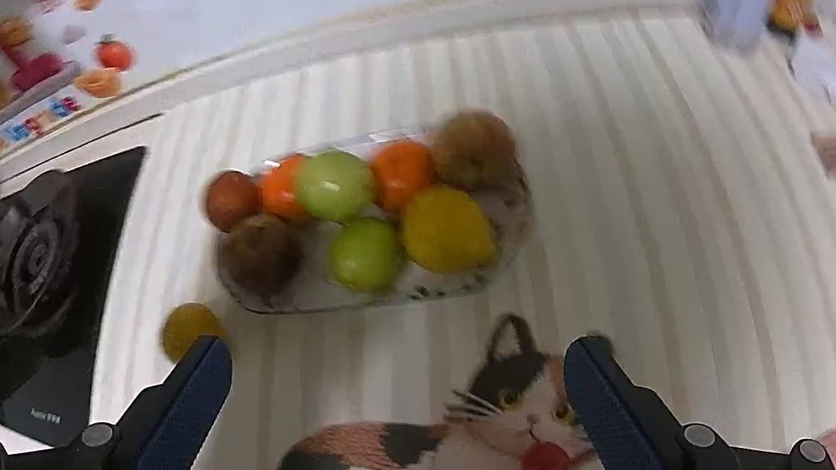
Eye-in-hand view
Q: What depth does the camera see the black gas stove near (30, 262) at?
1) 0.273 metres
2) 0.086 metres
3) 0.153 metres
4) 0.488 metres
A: 4) 0.488 metres
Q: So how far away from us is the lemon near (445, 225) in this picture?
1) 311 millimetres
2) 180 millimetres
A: 1) 311 millimetres
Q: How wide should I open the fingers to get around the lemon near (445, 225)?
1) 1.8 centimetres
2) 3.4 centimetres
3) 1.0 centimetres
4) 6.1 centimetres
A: 4) 6.1 centimetres
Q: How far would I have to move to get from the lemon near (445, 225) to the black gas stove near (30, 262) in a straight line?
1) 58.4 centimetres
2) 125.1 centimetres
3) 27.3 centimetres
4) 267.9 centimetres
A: 1) 58.4 centimetres
